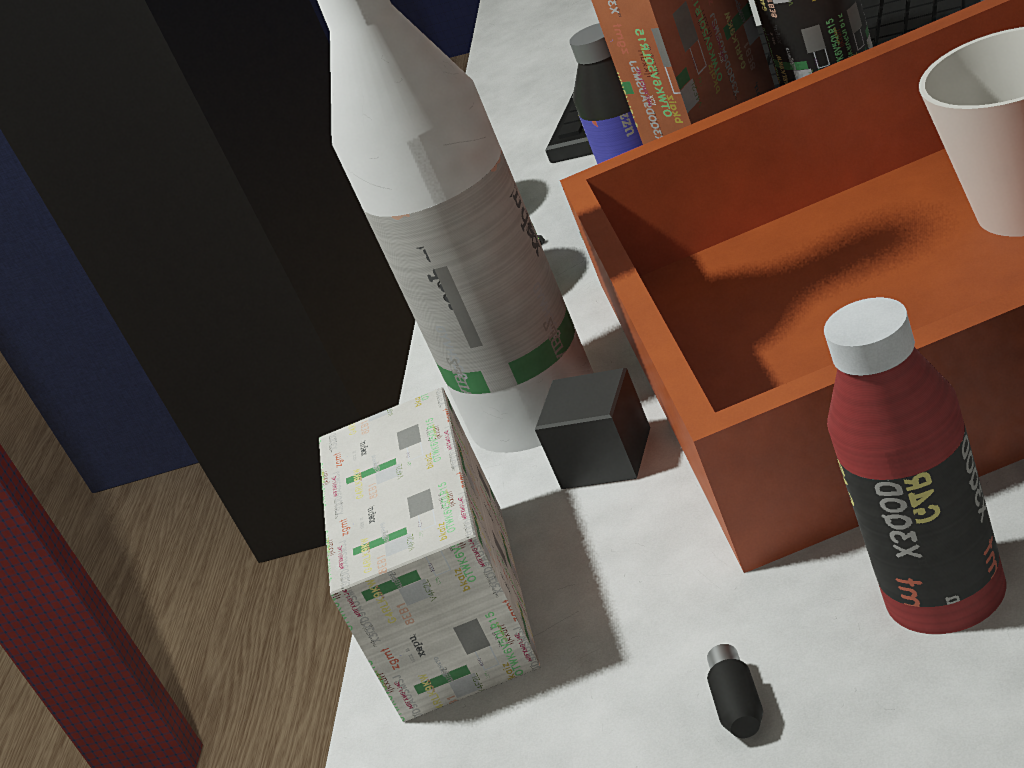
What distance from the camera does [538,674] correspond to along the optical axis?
2.208 ft

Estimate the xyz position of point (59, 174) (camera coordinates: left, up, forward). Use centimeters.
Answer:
(63.5, 29.4, 216.6)

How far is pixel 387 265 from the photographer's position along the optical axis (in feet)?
8.917

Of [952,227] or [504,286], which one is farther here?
[952,227]

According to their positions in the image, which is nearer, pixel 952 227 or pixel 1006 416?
pixel 1006 416

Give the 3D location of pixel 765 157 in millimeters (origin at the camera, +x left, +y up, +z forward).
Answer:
(-148, 132, 899)

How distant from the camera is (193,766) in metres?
2.169

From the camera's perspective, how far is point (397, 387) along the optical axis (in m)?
2.583

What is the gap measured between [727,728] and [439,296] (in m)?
0.278

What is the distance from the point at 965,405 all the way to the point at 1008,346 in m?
0.031

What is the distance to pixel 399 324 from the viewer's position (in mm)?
2690

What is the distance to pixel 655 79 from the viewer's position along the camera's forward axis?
909 mm

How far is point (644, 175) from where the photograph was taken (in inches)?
35.12

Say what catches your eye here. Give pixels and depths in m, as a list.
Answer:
- box (422, 557): 0.637 m
- block (593, 429): 0.750 m

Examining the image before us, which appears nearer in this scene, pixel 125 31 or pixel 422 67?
pixel 422 67

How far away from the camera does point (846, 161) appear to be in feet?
2.980

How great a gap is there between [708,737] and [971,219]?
0.370 m

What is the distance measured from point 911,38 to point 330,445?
1.359 ft
